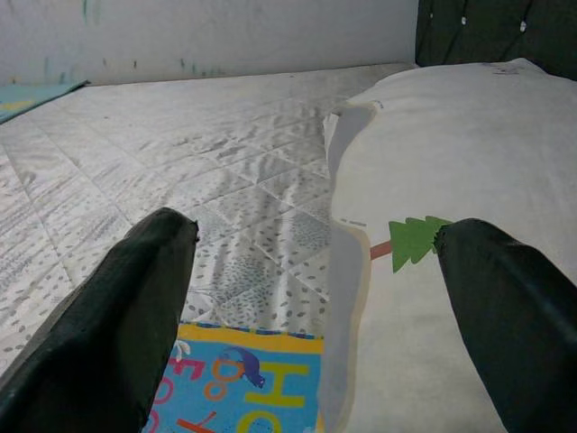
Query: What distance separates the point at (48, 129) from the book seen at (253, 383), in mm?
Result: Around 971 mm.
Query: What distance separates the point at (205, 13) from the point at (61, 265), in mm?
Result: Around 1114 mm.
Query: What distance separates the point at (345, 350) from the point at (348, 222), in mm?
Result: Around 107 mm.
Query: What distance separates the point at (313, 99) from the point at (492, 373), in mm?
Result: Around 971 mm.
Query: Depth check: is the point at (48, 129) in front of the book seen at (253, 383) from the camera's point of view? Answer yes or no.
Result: No.
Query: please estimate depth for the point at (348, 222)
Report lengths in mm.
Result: Around 302 mm.
